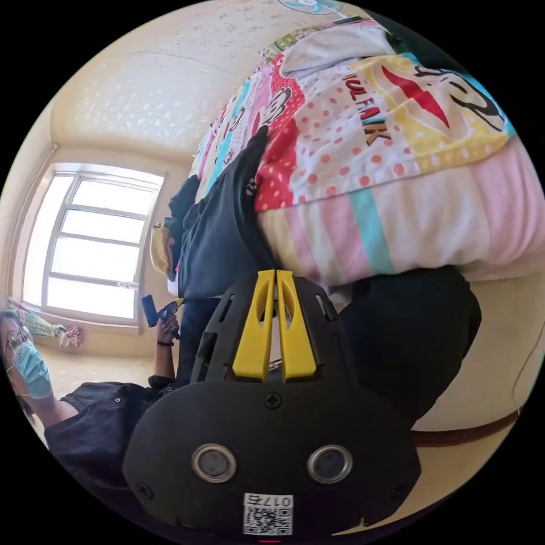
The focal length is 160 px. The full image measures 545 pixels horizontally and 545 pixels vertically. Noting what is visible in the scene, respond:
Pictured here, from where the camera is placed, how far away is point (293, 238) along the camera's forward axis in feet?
0.528

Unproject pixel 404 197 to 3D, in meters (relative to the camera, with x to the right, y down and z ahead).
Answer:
(0.092, -0.056, 0.080)

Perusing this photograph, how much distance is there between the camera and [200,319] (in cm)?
54.1

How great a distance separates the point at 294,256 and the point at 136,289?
71.49 inches

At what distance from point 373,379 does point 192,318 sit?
601mm

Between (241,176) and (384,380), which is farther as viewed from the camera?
(241,176)

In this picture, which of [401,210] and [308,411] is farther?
[401,210]

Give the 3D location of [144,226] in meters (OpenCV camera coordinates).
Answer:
(-1.500, -0.605, 1.446)

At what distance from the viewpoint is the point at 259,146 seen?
0.210 m

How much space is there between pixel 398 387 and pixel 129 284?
1.984 meters

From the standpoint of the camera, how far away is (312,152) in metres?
0.121

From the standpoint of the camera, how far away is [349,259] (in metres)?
0.129

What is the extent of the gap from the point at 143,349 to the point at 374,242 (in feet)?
6.439

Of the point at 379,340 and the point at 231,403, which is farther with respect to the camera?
the point at 379,340

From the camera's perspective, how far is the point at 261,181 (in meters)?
0.190

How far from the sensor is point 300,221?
147 mm

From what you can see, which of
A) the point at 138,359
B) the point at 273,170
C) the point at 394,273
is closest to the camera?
the point at 394,273

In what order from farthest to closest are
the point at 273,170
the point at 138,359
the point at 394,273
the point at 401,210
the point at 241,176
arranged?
the point at 138,359
the point at 241,176
the point at 273,170
the point at 394,273
the point at 401,210

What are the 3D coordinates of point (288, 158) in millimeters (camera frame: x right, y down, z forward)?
(18, -143, 158)

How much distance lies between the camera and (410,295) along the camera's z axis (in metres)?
0.101

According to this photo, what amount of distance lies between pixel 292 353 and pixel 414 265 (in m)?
0.116

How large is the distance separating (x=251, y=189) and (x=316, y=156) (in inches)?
4.15

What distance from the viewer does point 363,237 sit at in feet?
0.370
